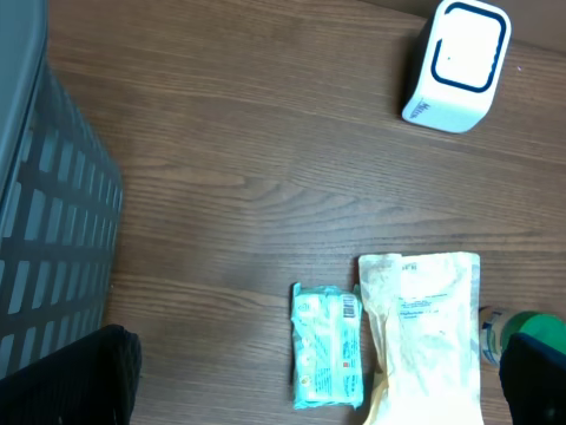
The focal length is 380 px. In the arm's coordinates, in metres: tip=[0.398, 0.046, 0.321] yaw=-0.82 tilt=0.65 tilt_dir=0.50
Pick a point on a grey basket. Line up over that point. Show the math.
Grey basket: pixel (31, 182)
Going straight down, the gripper lands at: (259, 294)
Error right in the image ≈ -0.122 m
Error up in the image ≈ 0.062 m
Image right, in the arm's axes = (cos(yaw), sin(yaw)) = (cos(-0.82), sin(-0.82)) = (0.682, -0.731)
Image up, in the arm's axes = (-sin(yaw), cos(yaw)) = (0.731, 0.682)
Move = error right * image right + error up * image up = -0.122 * (0.682, -0.731) + 0.062 * (0.731, 0.682) = (-0.038, 0.131) m
Goal = tip + move = (0.398, 0.046) + (-0.038, 0.131) = (0.360, 0.177) m
Distance to move = sqrt((-0.038)^2 + 0.131^2) = 0.136 m
Lined up already (within 0.02 m)? 0.136 >= 0.02, so no
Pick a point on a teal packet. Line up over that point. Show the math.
Teal packet: pixel (328, 307)
Going straight down, the gripper lands at: (259, 294)
Error right in the image ≈ 0.070 m
Error up in the image ≈ -0.012 m
Image right, in the arm's axes = (cos(yaw), sin(yaw)) = (cos(-0.82), sin(-0.82)) = (0.682, -0.731)
Image up, in the arm's axes = (-sin(yaw), cos(yaw)) = (0.731, 0.682)
Move = error right * image right + error up * image up = 0.070 * (0.682, -0.731) + (-0.012) * (0.731, 0.682) = (0.039, -0.059) m
Goal = tip + move = (0.398, 0.046) + (0.039, -0.059) = (0.437, -0.013) m
Distance to move = sqrt(0.039^2 + (-0.059)^2) = 0.071 m
Lined up already (within 0.02 m)? 0.071 >= 0.02, so no
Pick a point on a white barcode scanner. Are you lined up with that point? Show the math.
White barcode scanner: pixel (464, 39)
Going straight down, the gripper lands at: (259, 294)
Error right in the image ≈ 0.207 m
Error up in the image ≈ 0.273 m
Image right, in the arm's axes = (cos(yaw), sin(yaw)) = (cos(-0.82), sin(-0.82)) = (0.682, -0.731)
Image up, in the arm's axes = (-sin(yaw), cos(yaw)) = (0.731, 0.682)
Move = error right * image right + error up * image up = 0.207 * (0.682, -0.731) + 0.273 * (0.731, 0.682) = (0.341, 0.035) m
Goal = tip + move = (0.398, 0.046) + (0.341, 0.035) = (0.739, 0.081) m
Distance to move = sqrt(0.341^2 + 0.035^2) = 0.343 m
Lined up (within 0.02 m)? 0.343 >= 0.02, so no
